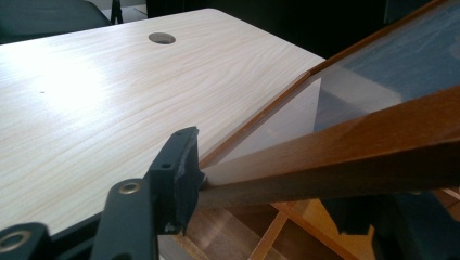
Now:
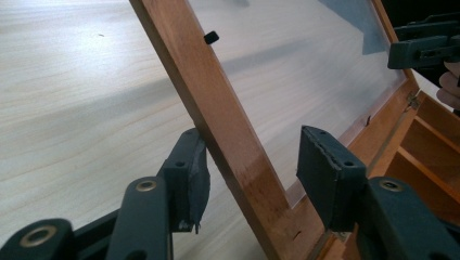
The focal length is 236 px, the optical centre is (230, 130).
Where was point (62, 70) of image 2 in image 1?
[10, 124]
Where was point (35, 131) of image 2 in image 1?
out of view
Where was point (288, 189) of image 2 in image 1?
hidden
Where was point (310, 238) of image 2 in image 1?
hidden
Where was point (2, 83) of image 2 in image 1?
out of view
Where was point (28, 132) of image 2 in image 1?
out of view
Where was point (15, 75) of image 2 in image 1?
out of view
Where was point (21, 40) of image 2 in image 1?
out of view
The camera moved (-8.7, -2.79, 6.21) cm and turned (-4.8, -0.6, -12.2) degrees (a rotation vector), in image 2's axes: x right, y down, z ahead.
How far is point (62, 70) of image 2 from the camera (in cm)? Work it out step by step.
Match in image 1: (10, 124)
Lens distortion: small
With the camera's turn undone = (10, 124) rotated by (4.8, 0.6, 12.2) degrees = (20, 58)
Parallax in x = 20 - 62 = -42 px
Pixels from centre = 20 - 230 = -210 px
Depth = (focal length * move right - pixels from centre * move ahead) / parallax = (236 * (-8.7) - (-210) * 6.21) / (-42) = (-2053.2 - (-1304.1)) / (-42) = -749.1 / (-42) = 17.8 cm
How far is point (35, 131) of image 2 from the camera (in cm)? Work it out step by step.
Match in image 1: out of view, so can't triangulate
Depth by eye ~ 14.3 cm
